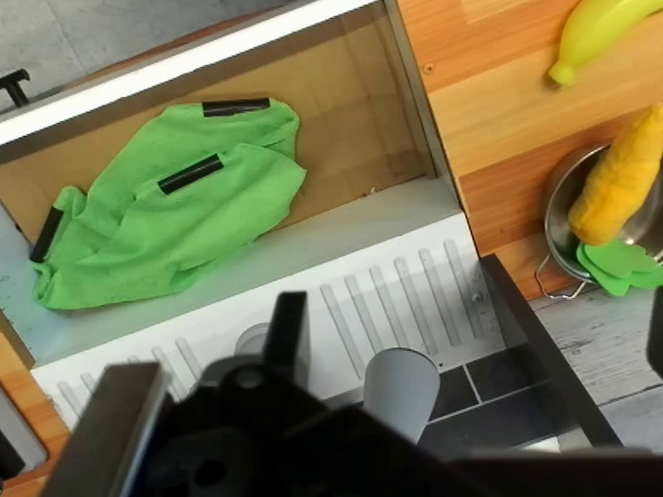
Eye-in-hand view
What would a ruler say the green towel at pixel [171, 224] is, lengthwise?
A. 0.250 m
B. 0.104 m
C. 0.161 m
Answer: A
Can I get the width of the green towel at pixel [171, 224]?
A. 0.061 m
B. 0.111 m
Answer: B
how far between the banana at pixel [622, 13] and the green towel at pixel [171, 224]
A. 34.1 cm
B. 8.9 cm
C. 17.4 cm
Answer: A
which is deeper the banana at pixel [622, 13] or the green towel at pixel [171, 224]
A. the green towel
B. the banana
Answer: A
